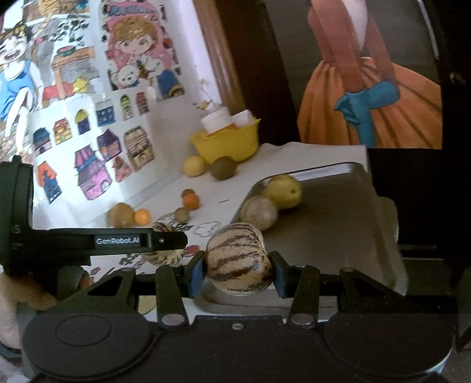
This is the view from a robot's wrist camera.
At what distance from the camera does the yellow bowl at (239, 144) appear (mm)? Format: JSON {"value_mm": 548}
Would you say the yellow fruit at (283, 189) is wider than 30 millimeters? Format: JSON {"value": true}
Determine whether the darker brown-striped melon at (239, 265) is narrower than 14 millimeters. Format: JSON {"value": false}
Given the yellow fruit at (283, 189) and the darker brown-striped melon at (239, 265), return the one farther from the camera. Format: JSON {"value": "yellow fruit"}
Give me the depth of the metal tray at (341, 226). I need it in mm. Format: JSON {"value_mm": 246}
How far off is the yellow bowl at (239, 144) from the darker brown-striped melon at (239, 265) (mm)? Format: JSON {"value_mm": 474}
